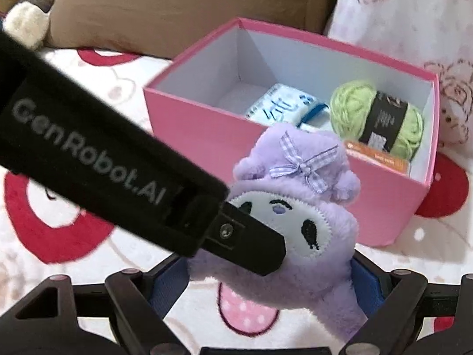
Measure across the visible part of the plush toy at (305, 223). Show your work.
Physical size ≈ 8.1 cm
Opposite edges: (271, 307), (340, 141)
Size in pixels = sqrt((340 - 271)^2 + (307 - 141)^2) = 180 px
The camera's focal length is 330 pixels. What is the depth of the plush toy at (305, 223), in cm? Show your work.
Distance from the camera = focal length * physical size / size in pixels = 330 * 8.1 / 180 = 14.8 cm
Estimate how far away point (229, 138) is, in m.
0.30
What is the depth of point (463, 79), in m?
0.35
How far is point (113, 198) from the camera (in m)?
0.06
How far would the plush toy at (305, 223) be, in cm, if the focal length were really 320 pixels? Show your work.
Distance from the camera = focal length * physical size / size in pixels = 320 * 8.1 / 180 = 14.4 cm
